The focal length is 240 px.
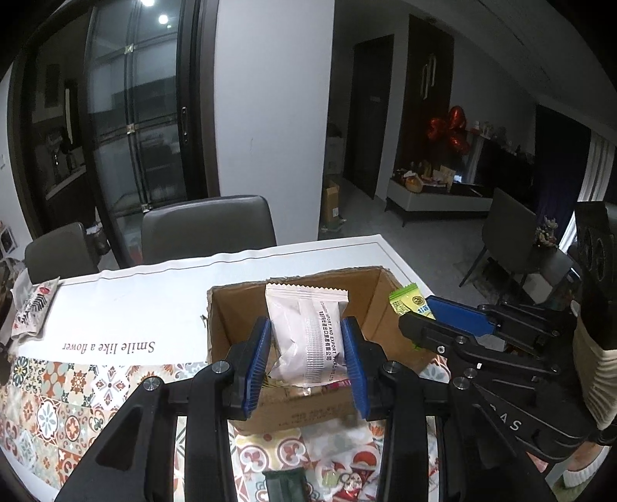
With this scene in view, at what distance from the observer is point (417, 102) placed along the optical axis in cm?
177.0

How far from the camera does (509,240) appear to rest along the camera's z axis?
1005mm

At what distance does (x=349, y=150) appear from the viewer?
3.088 m

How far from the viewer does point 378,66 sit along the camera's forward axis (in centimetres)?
196.1

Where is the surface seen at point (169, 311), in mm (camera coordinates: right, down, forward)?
(-273, 98, 411)

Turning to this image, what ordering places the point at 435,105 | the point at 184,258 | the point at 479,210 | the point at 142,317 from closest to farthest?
the point at 142,317
the point at 184,258
the point at 435,105
the point at 479,210

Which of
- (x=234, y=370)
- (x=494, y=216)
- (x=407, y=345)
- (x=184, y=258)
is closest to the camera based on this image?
(x=234, y=370)

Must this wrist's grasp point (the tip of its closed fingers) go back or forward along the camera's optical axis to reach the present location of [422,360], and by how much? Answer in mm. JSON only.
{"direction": "forward", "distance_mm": 80}

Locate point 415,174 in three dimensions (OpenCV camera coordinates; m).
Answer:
(1.065, -0.854, 2.008)

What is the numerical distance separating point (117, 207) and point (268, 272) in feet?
4.298

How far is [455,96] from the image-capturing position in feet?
5.841

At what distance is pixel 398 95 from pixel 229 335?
100.77 inches

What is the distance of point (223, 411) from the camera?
0.207 ft

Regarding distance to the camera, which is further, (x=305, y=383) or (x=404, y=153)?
(x=404, y=153)

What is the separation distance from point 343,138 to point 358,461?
3.534 m

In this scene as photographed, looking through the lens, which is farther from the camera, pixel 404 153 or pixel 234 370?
pixel 404 153

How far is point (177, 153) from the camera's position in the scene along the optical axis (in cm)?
107.3

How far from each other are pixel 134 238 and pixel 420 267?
213.0 cm

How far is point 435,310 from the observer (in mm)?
150

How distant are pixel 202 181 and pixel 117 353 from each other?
3.612ft

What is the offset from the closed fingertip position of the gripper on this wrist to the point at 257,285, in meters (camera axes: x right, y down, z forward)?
(-0.057, -0.008, 0.146)

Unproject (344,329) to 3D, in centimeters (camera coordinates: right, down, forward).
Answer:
(1.9, 3.2, 11.1)

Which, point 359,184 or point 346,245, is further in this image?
point 359,184

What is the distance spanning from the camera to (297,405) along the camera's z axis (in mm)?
182

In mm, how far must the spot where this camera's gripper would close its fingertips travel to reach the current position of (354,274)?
186

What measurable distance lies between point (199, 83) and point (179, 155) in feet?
1.390

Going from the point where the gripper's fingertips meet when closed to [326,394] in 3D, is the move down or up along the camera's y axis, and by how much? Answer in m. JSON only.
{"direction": "down", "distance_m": 0.076}
